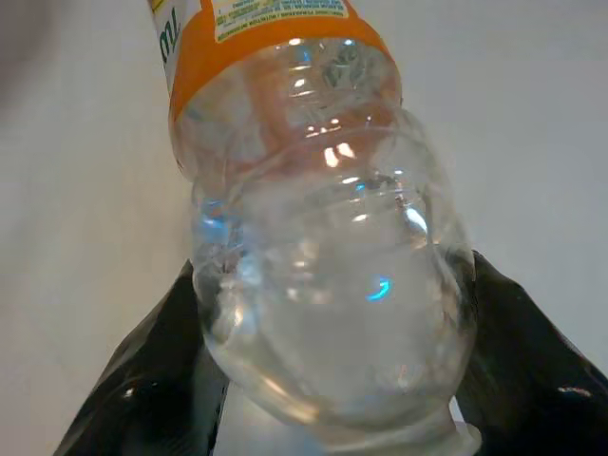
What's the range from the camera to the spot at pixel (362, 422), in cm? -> 6.6 centimetres.
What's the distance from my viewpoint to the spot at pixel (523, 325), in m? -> 0.067 metres.
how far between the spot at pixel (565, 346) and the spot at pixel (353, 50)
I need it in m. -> 0.074 metres.
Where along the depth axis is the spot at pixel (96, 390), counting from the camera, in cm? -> 6.5 centimetres.
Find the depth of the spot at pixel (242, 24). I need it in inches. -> 3.5 inches.
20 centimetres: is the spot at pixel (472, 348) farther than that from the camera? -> No.
